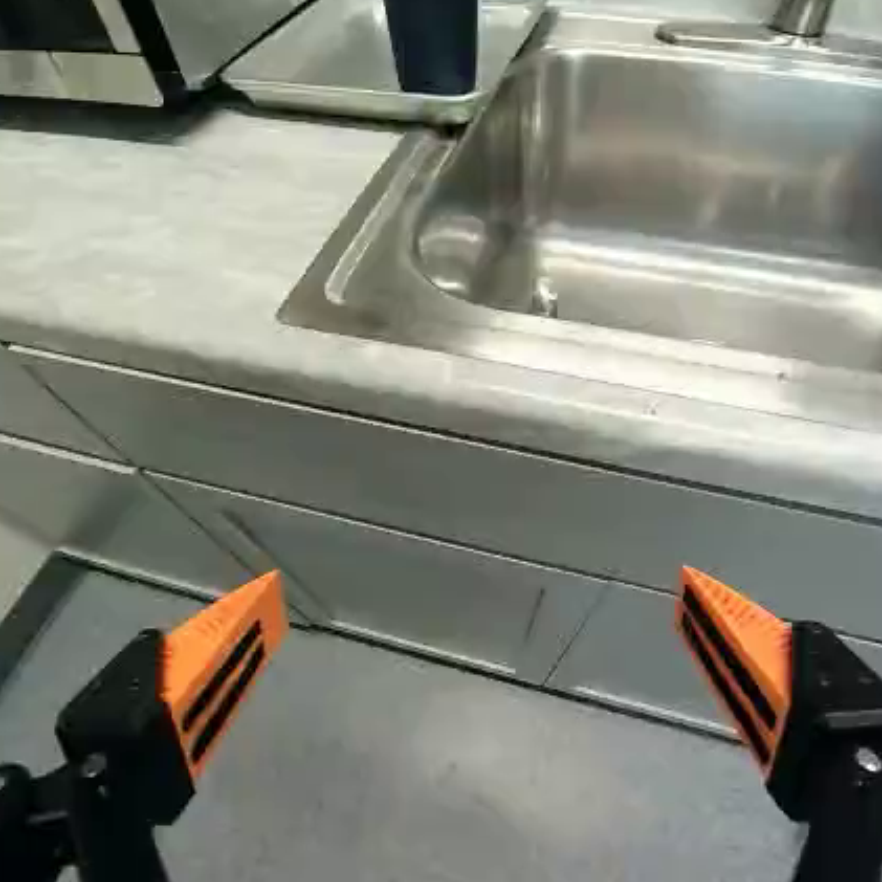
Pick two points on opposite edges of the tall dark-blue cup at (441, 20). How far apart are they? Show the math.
Real span ≈ 7.3 cm
Endpoints: (388, 20), (478, 20)
Span in the image = 478 − 388 = 90 px
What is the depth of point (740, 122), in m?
0.516
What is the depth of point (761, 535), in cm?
29.2
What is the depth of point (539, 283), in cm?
62.3
